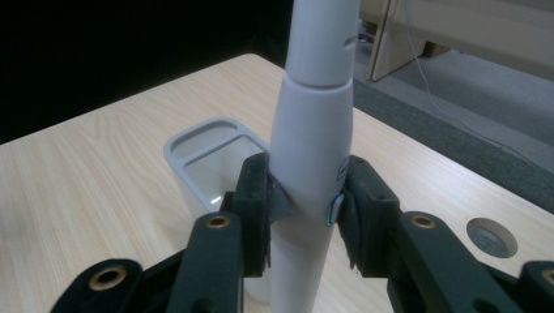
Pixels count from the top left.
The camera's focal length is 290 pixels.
The depth of pixel (42, 299) is 0.27 m.
Going straight from pixel (230, 95) to pixel (42, 299) covers 0.37 m.
The picture puts pixel (476, 76) at a depth of 1.90 m.
The actual distance between pixel (545, 187) and pixel (481, 54) is close to 0.67 m.
